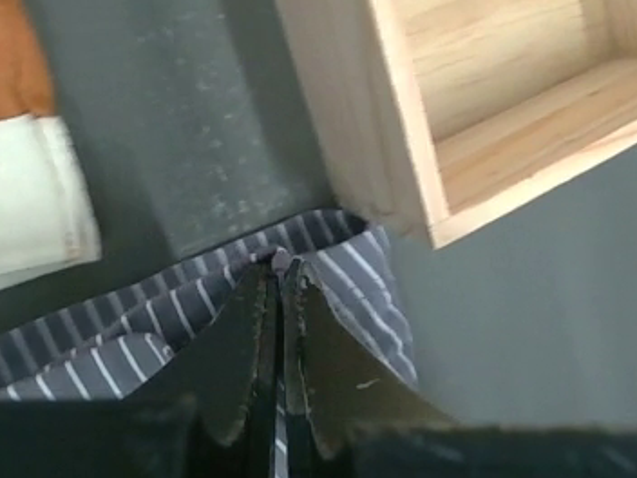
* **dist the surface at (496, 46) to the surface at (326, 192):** 2.8 inches.
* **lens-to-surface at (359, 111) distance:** 6.8 inches.
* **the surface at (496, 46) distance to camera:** 8.6 inches.
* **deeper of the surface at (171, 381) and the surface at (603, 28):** The surface at (603, 28).
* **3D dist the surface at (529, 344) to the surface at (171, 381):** 7.9 inches.
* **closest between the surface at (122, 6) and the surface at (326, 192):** The surface at (122, 6).
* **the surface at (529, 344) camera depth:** 10.3 inches.
